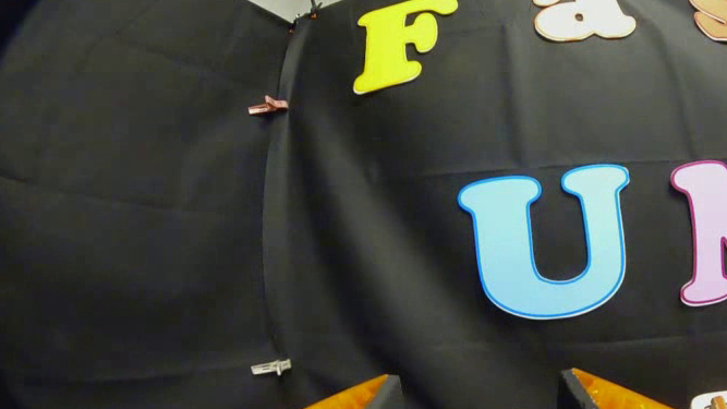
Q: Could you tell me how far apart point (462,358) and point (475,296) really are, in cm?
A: Going straight from point (462,358) to point (475,296) covers 14.7cm.
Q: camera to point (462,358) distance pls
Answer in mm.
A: The camera sees point (462,358) at a depth of 603mm.
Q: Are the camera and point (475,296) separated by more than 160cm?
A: No.
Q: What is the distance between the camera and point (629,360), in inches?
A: Point (629,360) sits 16.7in from the camera.
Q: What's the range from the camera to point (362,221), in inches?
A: The range from the camera to point (362,221) is 30.3in.
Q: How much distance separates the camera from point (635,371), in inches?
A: Point (635,371) is at a depth of 16.1in.
